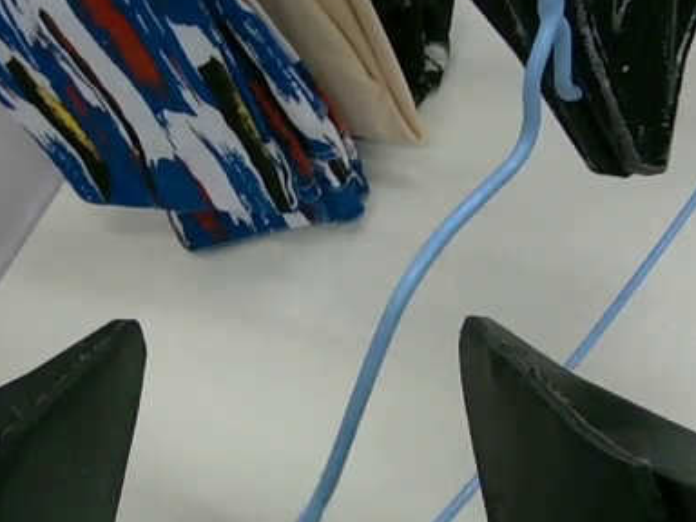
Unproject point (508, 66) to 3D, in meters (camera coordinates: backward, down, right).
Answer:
(-0.619, -0.168, 0.138)

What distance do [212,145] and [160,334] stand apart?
197mm

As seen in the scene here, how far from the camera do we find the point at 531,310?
0.51 metres

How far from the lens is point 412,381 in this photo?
1.683 ft

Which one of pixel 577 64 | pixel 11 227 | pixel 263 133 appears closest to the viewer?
pixel 577 64

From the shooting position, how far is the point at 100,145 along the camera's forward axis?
543mm

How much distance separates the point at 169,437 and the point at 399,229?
0.25 m

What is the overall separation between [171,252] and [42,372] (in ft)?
1.81

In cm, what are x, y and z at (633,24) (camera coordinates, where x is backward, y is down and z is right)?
(-16.4, -5.4, 6.4)

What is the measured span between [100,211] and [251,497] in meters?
0.35

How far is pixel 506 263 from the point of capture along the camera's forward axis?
531 millimetres

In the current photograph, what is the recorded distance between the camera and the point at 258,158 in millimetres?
492

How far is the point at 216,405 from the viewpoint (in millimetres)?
557

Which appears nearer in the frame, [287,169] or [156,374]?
[287,169]

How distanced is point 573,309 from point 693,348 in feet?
0.25

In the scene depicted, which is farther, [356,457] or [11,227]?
[11,227]

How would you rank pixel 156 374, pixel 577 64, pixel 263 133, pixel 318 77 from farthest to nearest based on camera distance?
pixel 156 374 → pixel 318 77 → pixel 263 133 → pixel 577 64

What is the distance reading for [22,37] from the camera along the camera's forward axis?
454mm

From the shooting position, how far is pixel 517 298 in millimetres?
516

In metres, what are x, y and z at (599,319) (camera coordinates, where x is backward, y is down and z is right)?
(-0.478, 0.039, 0.164)

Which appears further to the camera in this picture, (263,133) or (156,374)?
(156,374)

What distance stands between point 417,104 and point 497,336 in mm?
519

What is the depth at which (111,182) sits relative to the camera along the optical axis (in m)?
0.58
